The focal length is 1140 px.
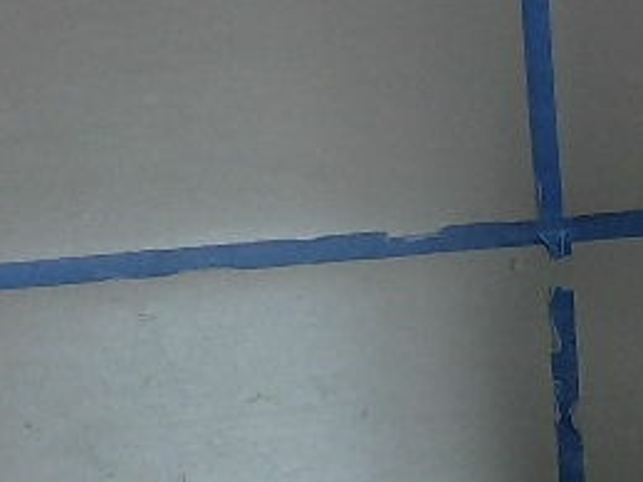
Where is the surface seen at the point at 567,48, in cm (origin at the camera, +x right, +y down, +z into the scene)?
(9.0, -7.0, 42.1)

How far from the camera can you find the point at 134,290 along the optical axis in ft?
1.452

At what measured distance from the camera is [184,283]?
440 millimetres

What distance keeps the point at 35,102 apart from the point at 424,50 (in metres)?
0.144

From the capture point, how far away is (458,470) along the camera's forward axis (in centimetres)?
43.6

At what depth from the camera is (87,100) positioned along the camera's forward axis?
17.26 inches

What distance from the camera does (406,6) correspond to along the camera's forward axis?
1.395 ft

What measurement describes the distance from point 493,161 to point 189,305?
12.7cm

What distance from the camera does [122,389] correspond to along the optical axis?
0.446 metres

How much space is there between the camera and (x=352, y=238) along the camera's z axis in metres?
0.433

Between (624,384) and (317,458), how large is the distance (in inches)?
4.80

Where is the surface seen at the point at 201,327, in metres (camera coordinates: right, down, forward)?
(-0.045, 0.033, 0.441)

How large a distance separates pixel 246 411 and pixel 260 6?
5.95 inches

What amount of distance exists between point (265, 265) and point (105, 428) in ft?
0.295

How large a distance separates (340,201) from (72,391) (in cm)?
12.7

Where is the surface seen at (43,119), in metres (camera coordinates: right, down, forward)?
(-0.102, -0.044, 0.440)

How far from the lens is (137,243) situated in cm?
44.1

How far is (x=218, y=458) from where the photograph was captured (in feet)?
1.457
